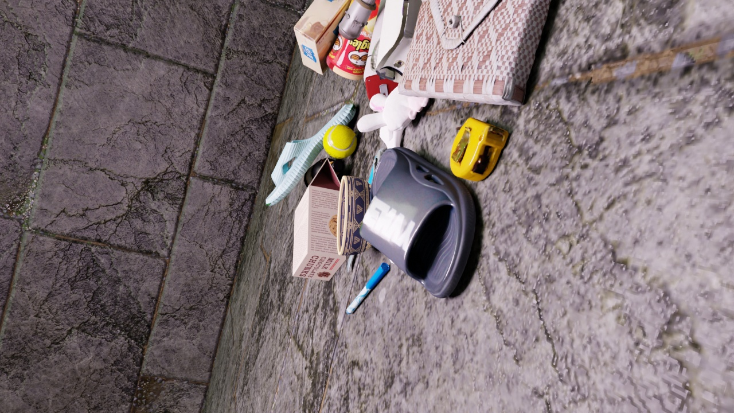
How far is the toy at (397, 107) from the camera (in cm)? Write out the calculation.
Edge pixels: (357, 127), (428, 99)
True span ≈ 10.7 cm
Apparent span = sqrt((428 - 357)^2 + (127 - 99)^2) = 76 px
Focal length ≈ 530 px
Distance from the camera = focal length * true span / apparent span = 530 * 10.7 / 76 = 74.6 cm
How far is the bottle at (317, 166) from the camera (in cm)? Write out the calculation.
Edge pixels: (305, 174), (345, 166)
True span ≈ 8.4 cm
Apparent span = sqrt((345 - 305)^2 + (174 - 166)^2) = 41 px
Distance from the camera = focal length * true span / apparent span = 530 * 8.4 / 41 = 108.6 cm
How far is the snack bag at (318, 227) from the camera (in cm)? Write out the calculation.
Edge pixels: (326, 158), (322, 280)
True span ≈ 22.5 cm
Apparent span = sqrt((326 - 322)^2 + (280 - 158)^2) = 122 px
Distance from the camera = focal length * true span / apparent span = 530 * 22.5 / 122 = 97.7 cm
